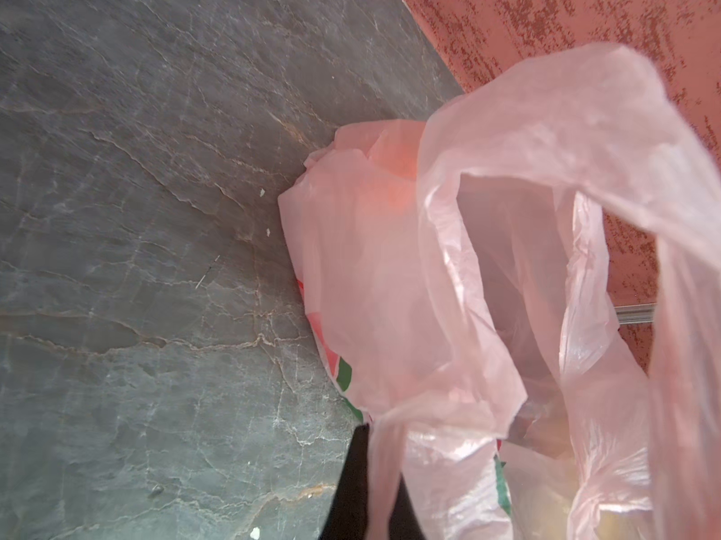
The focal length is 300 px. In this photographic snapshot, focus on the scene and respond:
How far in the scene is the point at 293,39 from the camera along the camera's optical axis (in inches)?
11.07

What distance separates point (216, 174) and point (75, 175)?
7.2 cm

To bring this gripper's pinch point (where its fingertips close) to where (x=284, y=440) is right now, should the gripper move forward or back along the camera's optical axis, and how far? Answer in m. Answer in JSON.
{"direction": "forward", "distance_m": 0.115}

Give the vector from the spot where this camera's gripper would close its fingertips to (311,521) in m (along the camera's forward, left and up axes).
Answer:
(0.115, 0.036, -0.110)

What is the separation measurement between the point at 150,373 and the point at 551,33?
1.867 feet

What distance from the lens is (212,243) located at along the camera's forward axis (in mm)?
205

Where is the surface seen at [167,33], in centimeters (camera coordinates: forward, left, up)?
(21.3, 13.2, 15.2)

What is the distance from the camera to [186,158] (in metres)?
0.205

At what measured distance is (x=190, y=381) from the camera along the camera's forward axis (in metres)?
0.183

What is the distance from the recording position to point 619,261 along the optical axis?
0.683 meters

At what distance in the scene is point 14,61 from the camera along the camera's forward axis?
0.163 metres

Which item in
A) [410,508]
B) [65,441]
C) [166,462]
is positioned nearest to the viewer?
[410,508]

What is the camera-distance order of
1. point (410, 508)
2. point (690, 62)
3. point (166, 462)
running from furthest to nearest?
point (690, 62) > point (166, 462) > point (410, 508)

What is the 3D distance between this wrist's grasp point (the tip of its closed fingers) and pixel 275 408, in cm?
13.5

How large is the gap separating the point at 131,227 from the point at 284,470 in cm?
17.1

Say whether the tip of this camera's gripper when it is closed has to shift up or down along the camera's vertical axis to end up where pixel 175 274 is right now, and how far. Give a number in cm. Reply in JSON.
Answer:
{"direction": "up", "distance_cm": 4.8}

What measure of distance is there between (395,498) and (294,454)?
171 millimetres

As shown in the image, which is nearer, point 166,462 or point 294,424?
point 166,462

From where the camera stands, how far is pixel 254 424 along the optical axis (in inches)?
7.88

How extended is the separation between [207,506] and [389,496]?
165 mm

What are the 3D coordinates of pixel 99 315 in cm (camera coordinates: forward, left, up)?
(16.5, 13.7, -2.2)

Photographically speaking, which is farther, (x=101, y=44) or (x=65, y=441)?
(x=101, y=44)

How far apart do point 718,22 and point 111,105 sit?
2.026ft

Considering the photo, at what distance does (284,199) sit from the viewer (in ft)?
0.781

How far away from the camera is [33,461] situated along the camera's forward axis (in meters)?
0.142

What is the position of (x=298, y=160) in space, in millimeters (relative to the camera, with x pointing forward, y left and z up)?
(260, 52, 87)

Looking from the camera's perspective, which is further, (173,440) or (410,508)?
(173,440)
